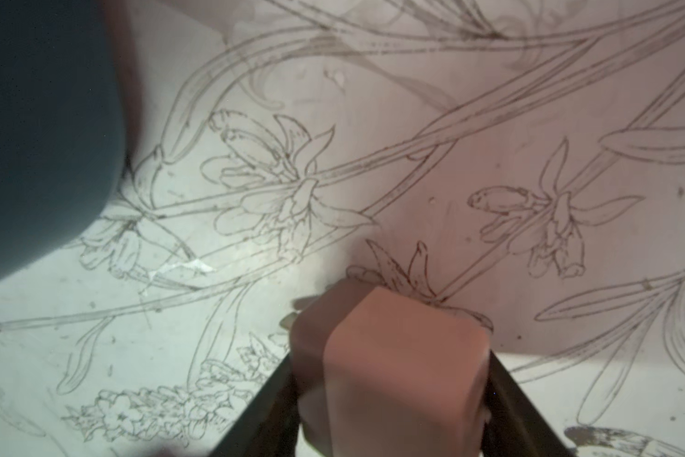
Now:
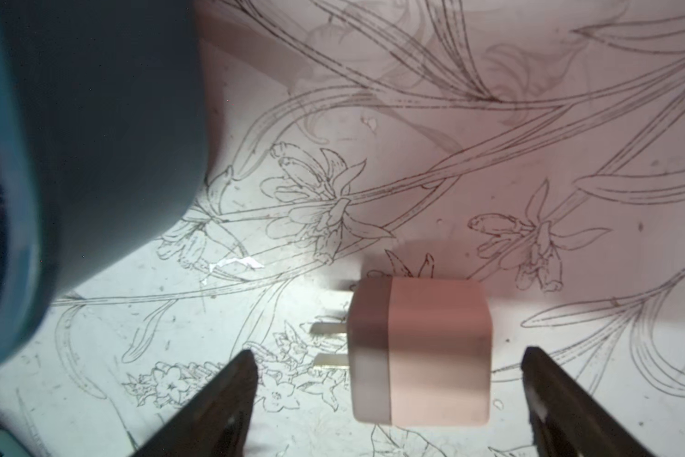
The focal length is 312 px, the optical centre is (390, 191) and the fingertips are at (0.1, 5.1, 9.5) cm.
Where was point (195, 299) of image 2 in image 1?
[136, 315]
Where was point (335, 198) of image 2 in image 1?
[298, 180]
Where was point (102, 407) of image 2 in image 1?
[42, 445]
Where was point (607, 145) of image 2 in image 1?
[643, 90]
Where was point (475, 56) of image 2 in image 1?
out of view
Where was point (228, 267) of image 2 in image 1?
[173, 274]
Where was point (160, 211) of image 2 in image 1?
[65, 209]
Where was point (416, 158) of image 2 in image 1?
[399, 120]
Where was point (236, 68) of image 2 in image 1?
[151, 10]
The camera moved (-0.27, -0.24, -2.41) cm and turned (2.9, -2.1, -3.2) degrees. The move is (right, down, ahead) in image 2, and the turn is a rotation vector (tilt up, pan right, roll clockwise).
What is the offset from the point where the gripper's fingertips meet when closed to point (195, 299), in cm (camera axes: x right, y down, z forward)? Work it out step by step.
In image 1: (136, 315)
Lens distortion: small
Corrected for the turn = (136, 315) rotated by (-2.9, 2.1, 3.2) degrees = (143, 316)
Parallax in x = 143 - 195 = -52 px
Pixels from centre = 143 - 390 = -247 px
Depth = (focal length * move right - pixels from centre * move ahead) / parallax = (312 * (-0.27) - (-247) * (-2.41)) / (-52) = (-84.24 - 595.27) / (-52) = -679.51 / (-52) = 13.1 cm
Right of the camera ~ -8.2 cm
Down from the camera ~ 4.2 cm
From the fingertips = (right, down, depth) - fingertips = (-8.2, 4.2, 13.1) - (0.1, 5.1, 9.5) = (-8.3, -0.9, 3.6) cm
Between the fingers? no
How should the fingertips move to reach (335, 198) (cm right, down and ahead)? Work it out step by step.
In image 1: (298, 180)
Lens distortion: small
Corrected for the turn = (298, 180) rotated by (-2.9, 2.1, 3.2) degrees = (311, 191)
Parallax in x = 311 - 335 = -24 px
Pixels from centre = 311 - 390 = -79 px
Depth = (focal length * move right - pixels from centre * move ahead) / parallax = (312 * (-0.27) - (-79) * (-2.41)) / (-24) = (-84.24 - 190.39) / (-24) = -274.63 / (-24) = 11.4 cm
Right of the camera = (x - centre x) * depth / focal length = (335 - 390) * 11.4 / 312 = -2.0 cm
Down from the camera = (y - centre y) * depth / focal length = (198 - 191) * 11.4 / 312 = 0.3 cm
From the fingertips = (right, down, depth) - fingertips = (-2.0, 0.3, 11.4) - (0.1, 5.1, 9.5) = (-2.1, -4.8, 1.9) cm
Between the fingers? no
